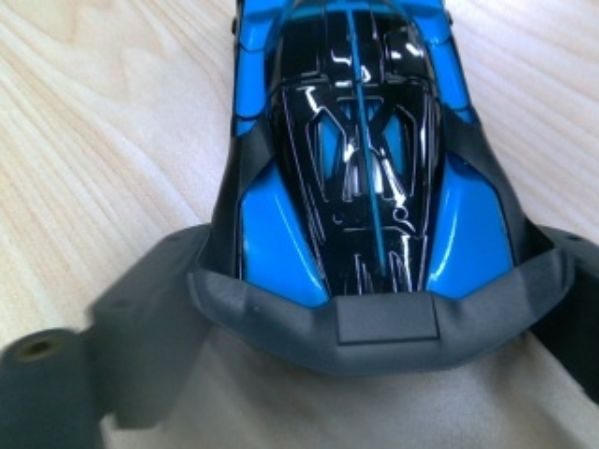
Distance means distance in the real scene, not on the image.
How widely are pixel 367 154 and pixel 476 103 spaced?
0.259 feet

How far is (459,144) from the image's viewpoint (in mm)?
77

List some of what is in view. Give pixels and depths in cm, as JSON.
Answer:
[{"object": "blue toy car", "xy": [360, 158], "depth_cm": 7.4}]

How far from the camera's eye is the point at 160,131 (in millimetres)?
135

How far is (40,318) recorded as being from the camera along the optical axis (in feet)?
0.35

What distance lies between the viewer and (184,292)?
0.244 feet

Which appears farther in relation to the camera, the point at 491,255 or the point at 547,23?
the point at 547,23

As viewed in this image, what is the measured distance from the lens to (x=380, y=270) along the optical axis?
0.221 ft

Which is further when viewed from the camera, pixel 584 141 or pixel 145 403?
pixel 584 141

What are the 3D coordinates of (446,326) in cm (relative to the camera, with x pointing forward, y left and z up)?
(5.9, -2.2, -1.5)

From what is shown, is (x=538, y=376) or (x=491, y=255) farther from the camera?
(x=538, y=376)

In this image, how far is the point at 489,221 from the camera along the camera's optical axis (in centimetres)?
7.1

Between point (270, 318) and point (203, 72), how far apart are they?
0.372 feet

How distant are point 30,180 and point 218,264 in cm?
9.1

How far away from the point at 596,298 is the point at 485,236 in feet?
0.07

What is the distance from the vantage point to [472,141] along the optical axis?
0.08 m

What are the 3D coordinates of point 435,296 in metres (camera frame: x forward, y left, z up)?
(0.062, -0.021, -0.011)

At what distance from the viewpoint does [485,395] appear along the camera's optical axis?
8.9 centimetres
